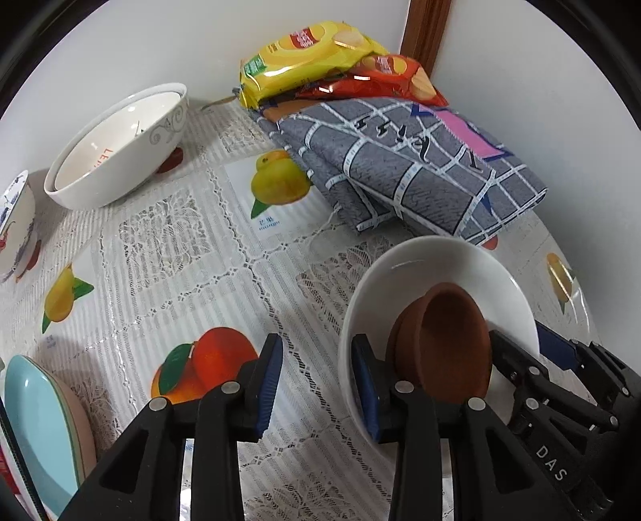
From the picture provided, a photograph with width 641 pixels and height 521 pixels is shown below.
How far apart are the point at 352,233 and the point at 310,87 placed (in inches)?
8.84

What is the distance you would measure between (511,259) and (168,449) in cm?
28.9

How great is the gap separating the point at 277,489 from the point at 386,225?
0.675 feet

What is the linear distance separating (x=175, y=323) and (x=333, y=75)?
0.326m

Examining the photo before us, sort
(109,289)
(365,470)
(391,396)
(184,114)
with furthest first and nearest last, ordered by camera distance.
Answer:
(184,114), (109,289), (365,470), (391,396)

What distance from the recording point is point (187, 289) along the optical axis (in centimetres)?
16.0

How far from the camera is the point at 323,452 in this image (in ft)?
0.405

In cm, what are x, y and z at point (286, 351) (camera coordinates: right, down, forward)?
(-1.9, 4.5, 14.9)

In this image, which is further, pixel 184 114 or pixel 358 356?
pixel 184 114

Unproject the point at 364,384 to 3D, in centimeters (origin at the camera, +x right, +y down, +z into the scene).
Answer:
(1.7, 3.8, 8.2)

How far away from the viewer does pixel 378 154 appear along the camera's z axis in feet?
0.473

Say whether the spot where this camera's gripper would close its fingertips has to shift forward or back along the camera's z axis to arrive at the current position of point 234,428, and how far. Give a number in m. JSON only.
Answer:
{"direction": "back", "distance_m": 0.067}

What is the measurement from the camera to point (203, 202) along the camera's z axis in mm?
191

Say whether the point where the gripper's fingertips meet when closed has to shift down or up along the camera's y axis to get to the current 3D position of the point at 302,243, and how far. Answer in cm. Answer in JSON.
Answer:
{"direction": "up", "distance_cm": 6.1}

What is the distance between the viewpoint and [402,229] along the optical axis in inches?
7.34

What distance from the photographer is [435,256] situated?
12.5 cm

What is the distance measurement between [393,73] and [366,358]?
0.345 metres

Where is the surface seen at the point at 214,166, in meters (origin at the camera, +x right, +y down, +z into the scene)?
(-0.102, -0.112, 0.212)

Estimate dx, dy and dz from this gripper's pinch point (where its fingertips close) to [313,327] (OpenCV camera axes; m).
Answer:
(-0.002, -0.004, 0.026)

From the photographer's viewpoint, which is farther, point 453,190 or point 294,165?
point 294,165

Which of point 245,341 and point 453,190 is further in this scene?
point 245,341

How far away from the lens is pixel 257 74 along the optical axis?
0.207 meters

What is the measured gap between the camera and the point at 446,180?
0.422ft

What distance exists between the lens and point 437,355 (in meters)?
0.125

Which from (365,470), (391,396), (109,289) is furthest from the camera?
(109,289)

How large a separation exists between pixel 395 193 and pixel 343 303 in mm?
79

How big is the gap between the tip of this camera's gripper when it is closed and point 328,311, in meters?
0.034
